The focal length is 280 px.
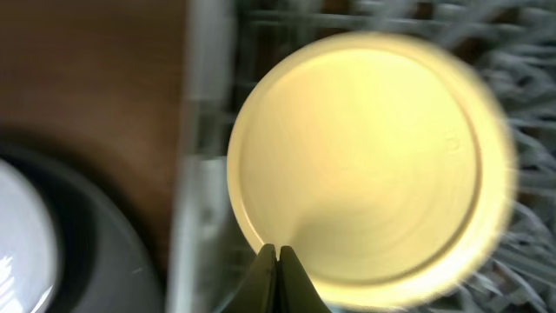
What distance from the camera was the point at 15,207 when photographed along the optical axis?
24.7 centimetres

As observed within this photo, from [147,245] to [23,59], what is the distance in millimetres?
210

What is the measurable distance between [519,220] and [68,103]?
39.8cm

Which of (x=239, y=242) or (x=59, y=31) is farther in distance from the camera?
(x=59, y=31)

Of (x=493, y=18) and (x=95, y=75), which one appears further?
(x=95, y=75)

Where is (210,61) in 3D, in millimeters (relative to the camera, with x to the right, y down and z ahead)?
(-35, -51, 151)

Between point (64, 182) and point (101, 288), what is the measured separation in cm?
10.0

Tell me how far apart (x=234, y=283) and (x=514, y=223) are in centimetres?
22.7

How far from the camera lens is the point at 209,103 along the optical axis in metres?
0.154

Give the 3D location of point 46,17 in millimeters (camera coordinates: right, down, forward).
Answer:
(-215, -130, 263)

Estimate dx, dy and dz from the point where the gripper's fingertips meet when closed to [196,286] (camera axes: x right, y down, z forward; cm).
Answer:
(-4.3, 3.7, 5.9)

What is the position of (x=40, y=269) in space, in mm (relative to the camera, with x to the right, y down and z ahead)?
(-206, 100, 244)

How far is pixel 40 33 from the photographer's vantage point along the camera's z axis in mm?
262

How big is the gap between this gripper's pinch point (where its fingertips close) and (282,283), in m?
0.027

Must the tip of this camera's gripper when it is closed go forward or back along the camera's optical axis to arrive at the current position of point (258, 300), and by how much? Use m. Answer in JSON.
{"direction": "back", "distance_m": 0.035}

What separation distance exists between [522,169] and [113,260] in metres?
0.350

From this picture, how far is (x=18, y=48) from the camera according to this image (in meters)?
0.262

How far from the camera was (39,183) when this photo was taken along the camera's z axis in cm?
25.1

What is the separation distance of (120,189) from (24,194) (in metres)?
0.080

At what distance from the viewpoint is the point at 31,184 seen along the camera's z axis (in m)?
0.248

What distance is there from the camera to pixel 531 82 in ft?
0.712

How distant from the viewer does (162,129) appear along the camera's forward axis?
0.833ft

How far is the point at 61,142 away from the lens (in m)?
0.257

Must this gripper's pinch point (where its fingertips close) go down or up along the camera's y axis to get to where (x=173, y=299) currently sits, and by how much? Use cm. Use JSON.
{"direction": "down", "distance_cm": 3.9}

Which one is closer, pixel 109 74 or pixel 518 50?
pixel 518 50
